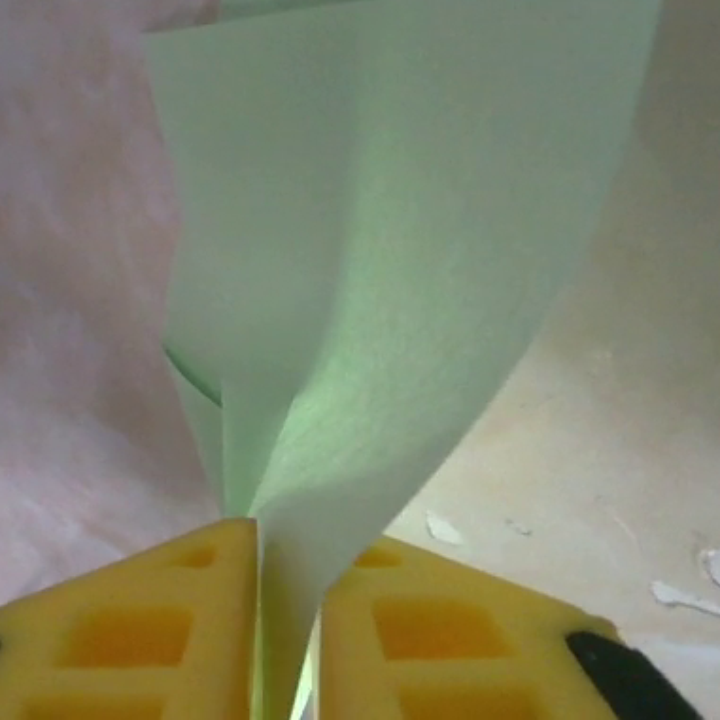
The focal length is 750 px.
* **lateral move to align with the sheet at <394, 191>:** right: 1.6 cm
* **the sheet at <394, 191> ahead of fingertips along the gripper's axis:** 3.3 cm
